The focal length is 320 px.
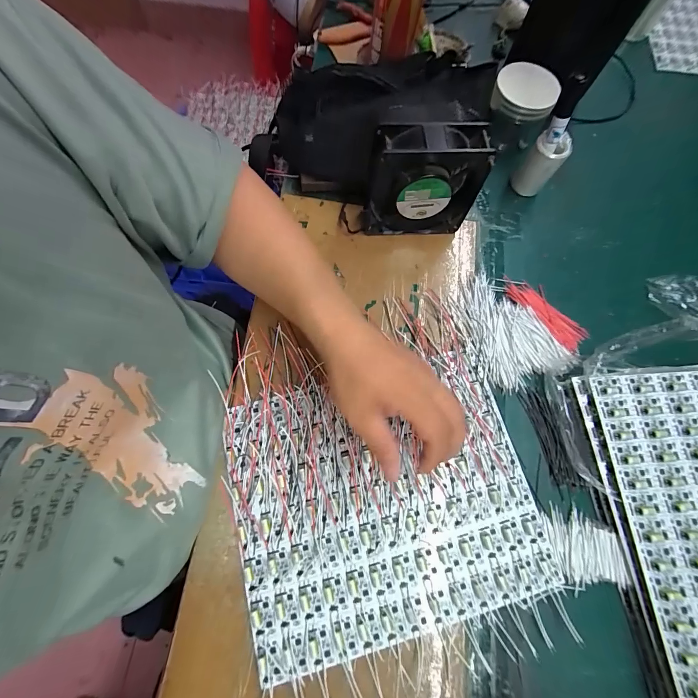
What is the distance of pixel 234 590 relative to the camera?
297 mm

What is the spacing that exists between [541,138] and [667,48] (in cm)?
39.5

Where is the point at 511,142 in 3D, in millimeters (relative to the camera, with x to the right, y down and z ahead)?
(236, -301, 465)

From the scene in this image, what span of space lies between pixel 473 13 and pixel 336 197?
0.444 m

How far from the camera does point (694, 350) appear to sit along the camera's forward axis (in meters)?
0.373

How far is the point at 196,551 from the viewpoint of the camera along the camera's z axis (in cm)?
30.4

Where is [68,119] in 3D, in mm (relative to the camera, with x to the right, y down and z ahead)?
(-148, -121, 169)

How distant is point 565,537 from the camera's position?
31.8 centimetres

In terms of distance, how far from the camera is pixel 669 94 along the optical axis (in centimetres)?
49.5

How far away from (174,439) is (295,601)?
7.28 inches

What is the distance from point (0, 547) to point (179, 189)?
0.846 feet

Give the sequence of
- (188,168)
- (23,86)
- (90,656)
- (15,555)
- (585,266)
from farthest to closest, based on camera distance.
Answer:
(90,656), (585,266), (188,168), (15,555), (23,86)

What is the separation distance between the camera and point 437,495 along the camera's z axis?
1.061 feet

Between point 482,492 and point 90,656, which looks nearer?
point 482,492

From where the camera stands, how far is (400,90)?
403mm

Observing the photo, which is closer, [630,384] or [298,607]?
[298,607]

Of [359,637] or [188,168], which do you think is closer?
[188,168]

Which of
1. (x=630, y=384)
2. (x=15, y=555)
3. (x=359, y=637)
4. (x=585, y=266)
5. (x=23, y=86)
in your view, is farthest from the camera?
(x=585, y=266)

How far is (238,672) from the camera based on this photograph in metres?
0.281

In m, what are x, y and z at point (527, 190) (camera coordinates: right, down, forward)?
(0.240, -0.213, 0.432)

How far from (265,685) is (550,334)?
1.453 ft

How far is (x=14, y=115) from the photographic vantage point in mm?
152

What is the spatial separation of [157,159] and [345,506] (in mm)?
335
